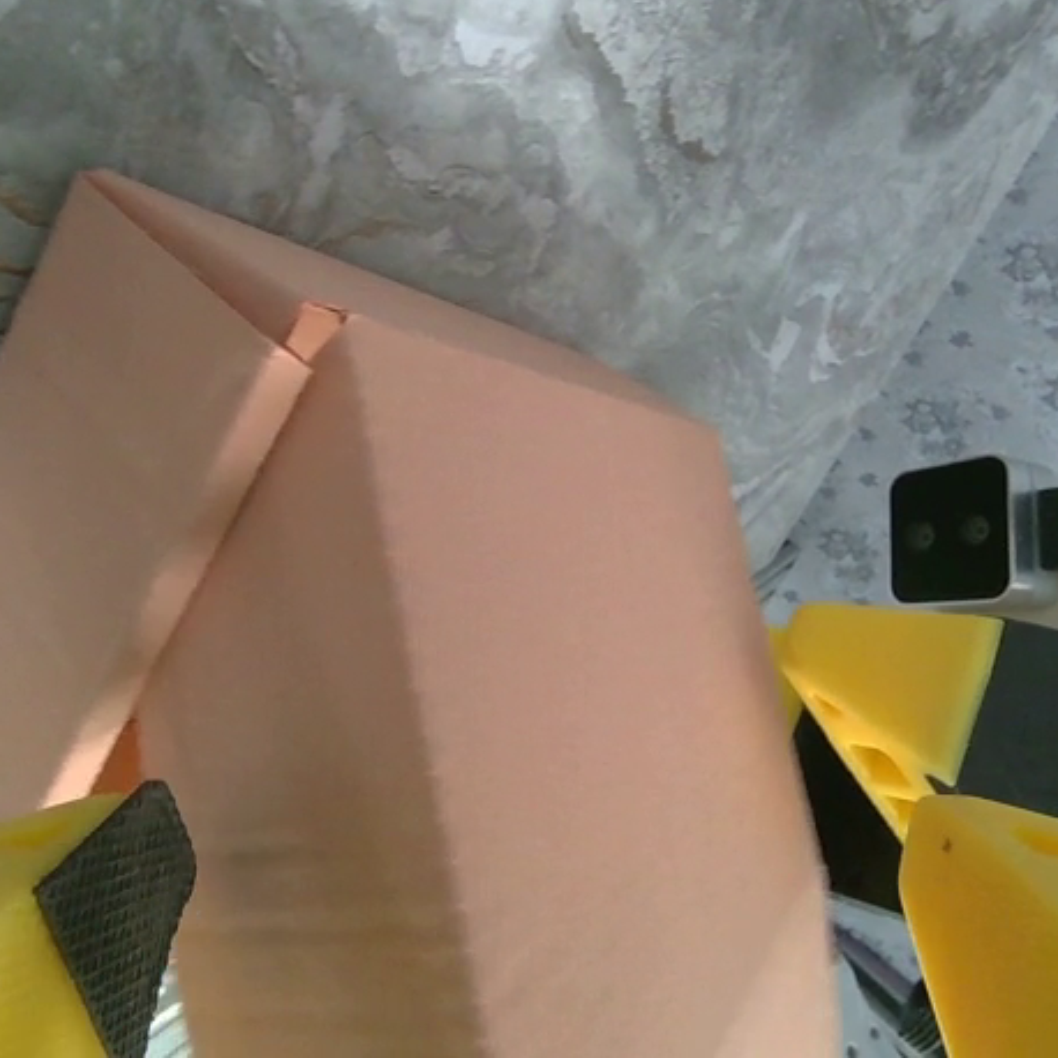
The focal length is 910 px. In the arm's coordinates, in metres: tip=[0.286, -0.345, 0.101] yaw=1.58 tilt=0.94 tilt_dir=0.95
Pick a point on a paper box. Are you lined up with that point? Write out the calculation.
Paper box: pixel (467, 645)
Going straight down, the gripper lands at: (75, 420)
Error right in the picture ≈ 0.011 m
Error up in the picture ≈ 0.002 m
Picture right, in the arm's axes = (cos(yaw), sin(yaw)) = (cos(1.58), sin(1.58)) = (-0.009, 1.000)
Picture up, in the arm's axes = (-sin(yaw), cos(yaw)) = (-1.000, -0.009)
Move = error right × picture right + error up × picture up = 0.011 × (-0.009, 1.000) + 0.002 × (-1.000, -0.009) = (-0.002, 0.011) m
Goal = tip + move = (0.286, -0.345) + (-0.002, 0.011) = (0.284, -0.334) m
Distance to move = √((-0.002)² + 0.011²) = 0.011 m
Lined up (within 0.02 m)? 0.011 < 0.02, so yes
